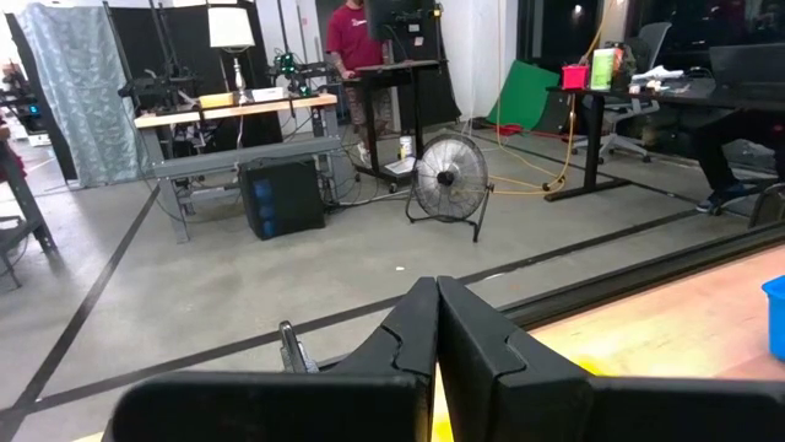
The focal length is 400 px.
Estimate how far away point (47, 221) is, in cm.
317.2
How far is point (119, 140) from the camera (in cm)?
372.1
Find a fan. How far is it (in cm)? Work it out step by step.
Position in the image: (450, 186)
Edge pixels: (441, 220), (465, 136)
Size in the image = sqrt((465 - 441)**2 + (220 - 136)**2) = 87 px
True size ~ 51.2 cm
Distance = focal length * true size / size in the image = 400 * 51.2 / 87 = 235.4 cm
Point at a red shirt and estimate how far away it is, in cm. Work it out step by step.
Position in the image: (350, 42)
Edge pixels: (329, 51), (366, 32)
Size in the image = sqrt((366 - 329)**2 + (51 - 32)**2) = 42 px
True size ~ 31.4 cm
Distance = focal length * true size / size in the image = 400 * 31.4 / 42 = 299.0 cm
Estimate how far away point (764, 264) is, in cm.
41.3
